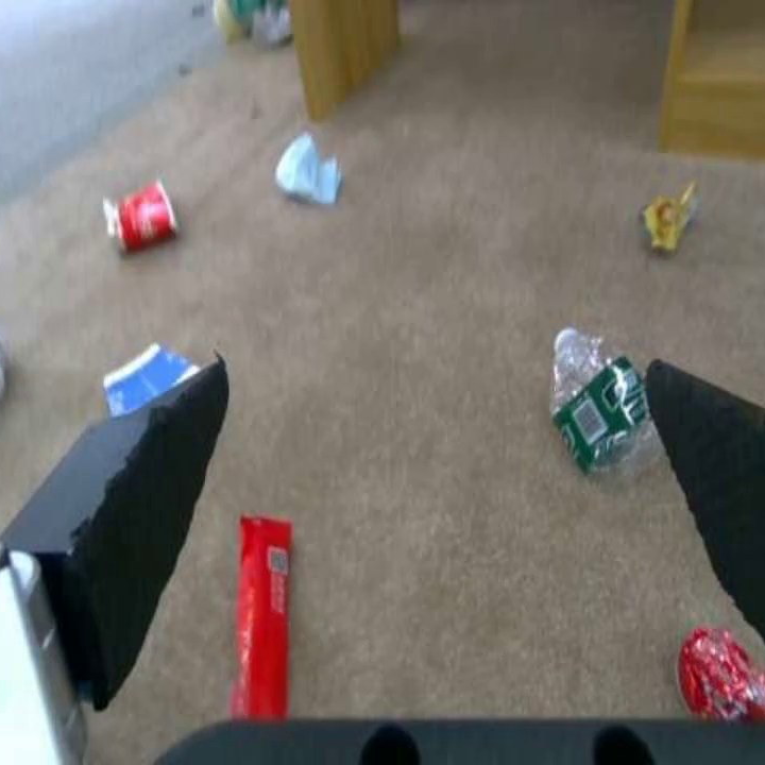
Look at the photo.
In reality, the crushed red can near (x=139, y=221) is 4.3 in wide.
